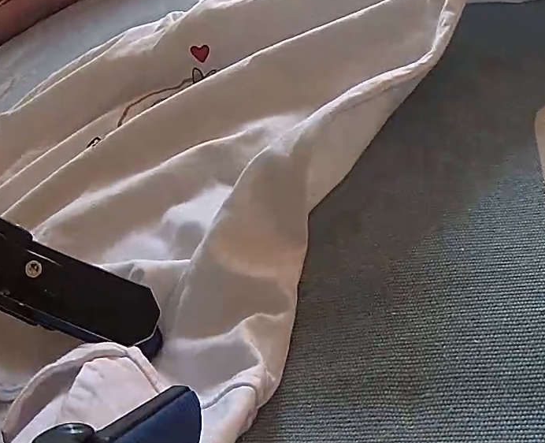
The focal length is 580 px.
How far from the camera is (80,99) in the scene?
1.572 feet

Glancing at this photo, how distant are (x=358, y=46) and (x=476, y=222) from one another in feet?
0.486

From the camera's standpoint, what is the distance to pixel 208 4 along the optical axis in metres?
0.432

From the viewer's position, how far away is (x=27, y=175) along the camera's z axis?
425 mm

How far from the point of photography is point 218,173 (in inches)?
12.07

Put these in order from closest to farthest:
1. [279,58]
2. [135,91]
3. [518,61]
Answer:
1. [518,61]
2. [279,58]
3. [135,91]

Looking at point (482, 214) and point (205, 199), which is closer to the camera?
point (482, 214)

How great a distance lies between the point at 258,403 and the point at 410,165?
123 millimetres

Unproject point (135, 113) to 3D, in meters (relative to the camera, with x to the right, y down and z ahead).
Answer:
(-0.107, -0.083, 0.440)

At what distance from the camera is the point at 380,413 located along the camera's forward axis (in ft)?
0.552

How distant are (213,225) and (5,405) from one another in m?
0.135

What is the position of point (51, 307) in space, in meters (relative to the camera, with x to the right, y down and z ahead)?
(-0.091, 0.033, 0.226)

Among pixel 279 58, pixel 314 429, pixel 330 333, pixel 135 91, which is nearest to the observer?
pixel 314 429

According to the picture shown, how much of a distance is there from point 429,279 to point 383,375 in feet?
0.133

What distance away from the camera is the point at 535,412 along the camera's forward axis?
145mm

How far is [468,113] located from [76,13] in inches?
39.85

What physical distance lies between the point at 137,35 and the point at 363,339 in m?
0.380

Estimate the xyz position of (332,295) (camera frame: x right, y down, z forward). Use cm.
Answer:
(2.2, 2.7, 21.3)

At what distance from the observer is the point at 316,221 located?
0.819 feet

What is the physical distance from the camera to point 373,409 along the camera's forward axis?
0.171m

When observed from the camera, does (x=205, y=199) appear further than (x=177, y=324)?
Yes

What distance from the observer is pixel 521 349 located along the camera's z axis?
0.161 metres
